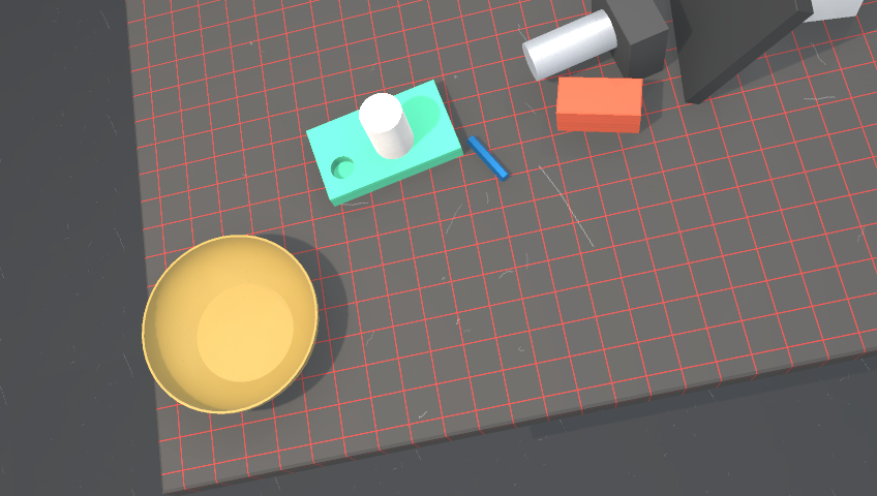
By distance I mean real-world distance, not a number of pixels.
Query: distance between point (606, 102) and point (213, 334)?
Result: around 32.6 centimeters
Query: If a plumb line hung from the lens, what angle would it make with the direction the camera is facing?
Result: around 20°
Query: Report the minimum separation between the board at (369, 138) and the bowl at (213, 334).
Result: around 5.3 centimeters
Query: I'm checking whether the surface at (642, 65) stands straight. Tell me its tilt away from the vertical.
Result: around 0°
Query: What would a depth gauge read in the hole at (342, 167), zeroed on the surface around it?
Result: around 1.0 centimeters
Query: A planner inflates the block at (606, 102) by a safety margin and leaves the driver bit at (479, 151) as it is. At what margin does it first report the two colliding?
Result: around 4.8 centimeters
